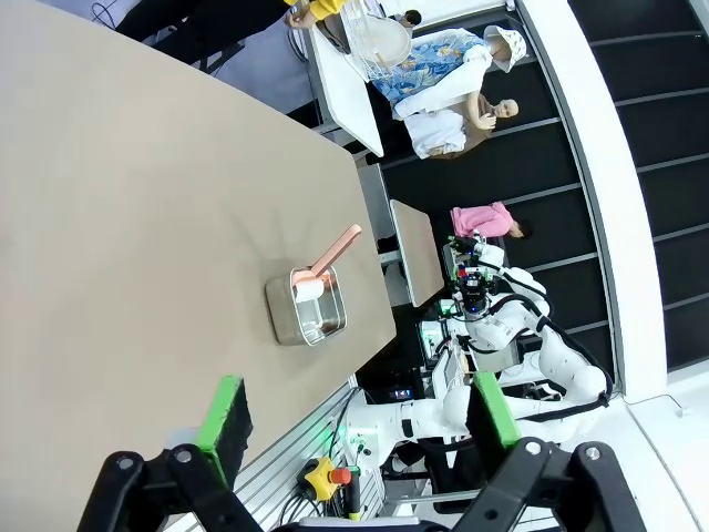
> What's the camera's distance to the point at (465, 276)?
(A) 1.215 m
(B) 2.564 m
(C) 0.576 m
A
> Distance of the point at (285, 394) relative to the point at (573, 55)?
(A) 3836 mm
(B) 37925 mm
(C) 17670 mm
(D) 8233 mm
A
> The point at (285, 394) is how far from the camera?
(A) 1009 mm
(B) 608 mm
B
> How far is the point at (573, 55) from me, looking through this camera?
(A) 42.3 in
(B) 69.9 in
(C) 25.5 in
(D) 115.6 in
D
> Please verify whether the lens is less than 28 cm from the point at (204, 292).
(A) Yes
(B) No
B
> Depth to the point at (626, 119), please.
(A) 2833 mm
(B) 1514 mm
A
